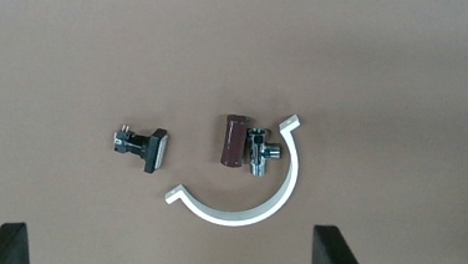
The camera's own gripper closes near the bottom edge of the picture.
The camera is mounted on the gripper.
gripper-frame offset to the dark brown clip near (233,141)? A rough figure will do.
5 centimeters right; 6 centimeters down; 42 centimeters forward

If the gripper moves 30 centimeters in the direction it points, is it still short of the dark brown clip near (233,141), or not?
yes

